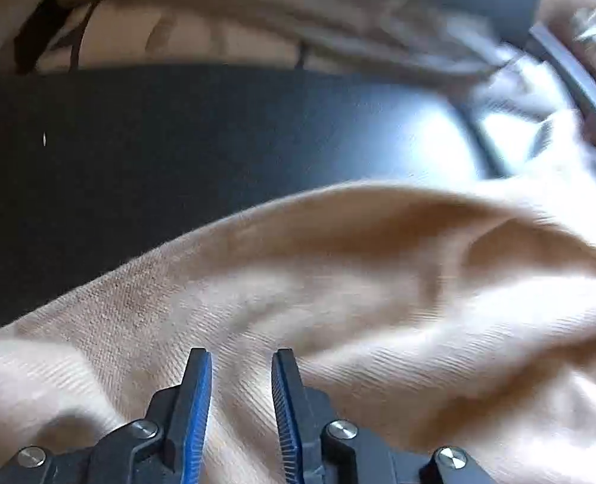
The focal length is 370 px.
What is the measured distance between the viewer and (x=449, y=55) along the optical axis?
1.704 ft

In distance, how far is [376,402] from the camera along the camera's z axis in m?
0.14

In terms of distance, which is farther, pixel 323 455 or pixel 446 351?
pixel 446 351

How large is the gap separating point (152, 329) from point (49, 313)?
5.3cm

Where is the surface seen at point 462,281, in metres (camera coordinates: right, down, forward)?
(0.086, 0.019, 0.175)

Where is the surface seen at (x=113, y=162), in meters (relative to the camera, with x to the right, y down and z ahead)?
(-0.107, -0.048, 0.193)

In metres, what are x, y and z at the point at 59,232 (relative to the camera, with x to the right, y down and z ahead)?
(-0.125, -0.006, 0.164)

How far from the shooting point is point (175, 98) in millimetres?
230

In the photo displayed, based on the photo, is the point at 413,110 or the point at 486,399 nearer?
the point at 486,399

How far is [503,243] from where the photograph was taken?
18.6cm

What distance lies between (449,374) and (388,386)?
0.03 meters

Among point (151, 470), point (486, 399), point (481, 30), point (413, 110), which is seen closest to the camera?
point (151, 470)

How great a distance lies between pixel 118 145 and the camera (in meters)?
0.20

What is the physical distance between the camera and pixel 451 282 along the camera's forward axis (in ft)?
0.57

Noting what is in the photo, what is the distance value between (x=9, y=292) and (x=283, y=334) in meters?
0.14

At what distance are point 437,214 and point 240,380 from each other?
129 mm

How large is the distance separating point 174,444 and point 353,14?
60.4 cm

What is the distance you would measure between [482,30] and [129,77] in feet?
2.26

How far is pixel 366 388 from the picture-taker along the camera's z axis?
0.454 feet

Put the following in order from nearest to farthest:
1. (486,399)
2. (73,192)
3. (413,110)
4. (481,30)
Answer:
1. (486,399)
2. (73,192)
3. (413,110)
4. (481,30)

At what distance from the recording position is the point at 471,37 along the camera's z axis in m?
0.56

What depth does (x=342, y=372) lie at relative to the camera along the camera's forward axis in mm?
142

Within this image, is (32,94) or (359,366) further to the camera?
(32,94)
